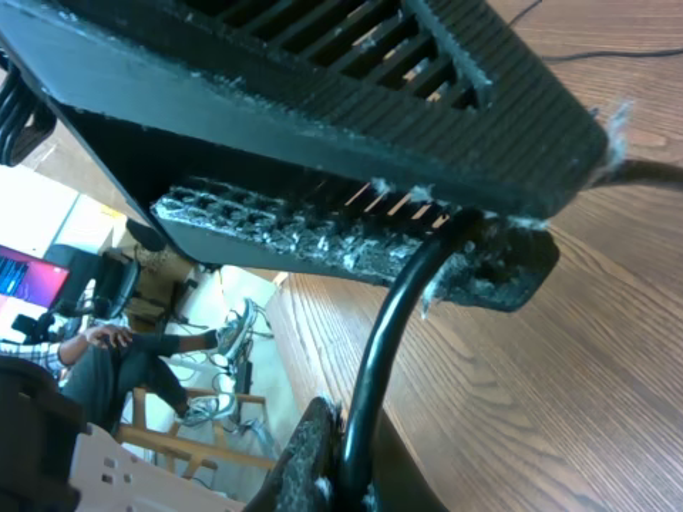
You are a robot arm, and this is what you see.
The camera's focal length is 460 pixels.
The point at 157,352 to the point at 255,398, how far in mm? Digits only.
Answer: 696
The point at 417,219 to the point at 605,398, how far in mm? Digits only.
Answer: 378
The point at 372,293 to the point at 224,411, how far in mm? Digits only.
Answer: 1833
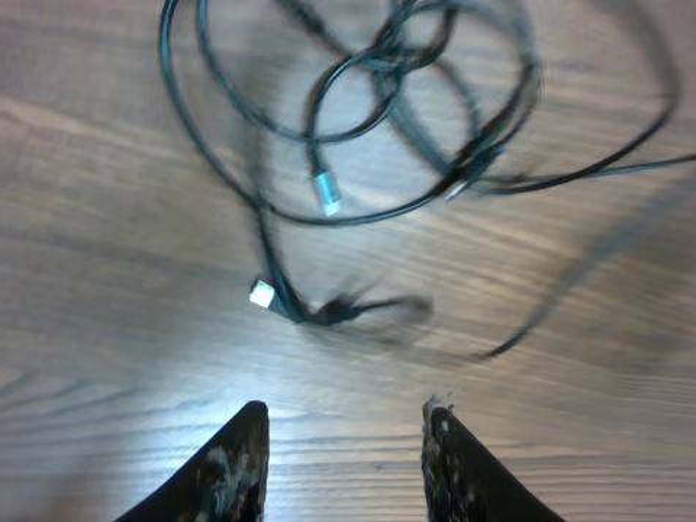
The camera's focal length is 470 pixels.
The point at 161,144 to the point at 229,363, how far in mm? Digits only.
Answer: 147
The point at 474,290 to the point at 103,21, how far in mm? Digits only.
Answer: 287
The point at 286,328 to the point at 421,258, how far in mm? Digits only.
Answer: 104
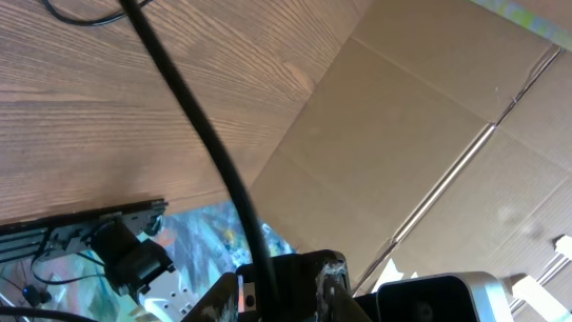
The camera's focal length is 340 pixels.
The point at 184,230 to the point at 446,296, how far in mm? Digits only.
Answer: 1213
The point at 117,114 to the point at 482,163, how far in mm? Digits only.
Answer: 825
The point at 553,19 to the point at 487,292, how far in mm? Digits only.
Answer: 905
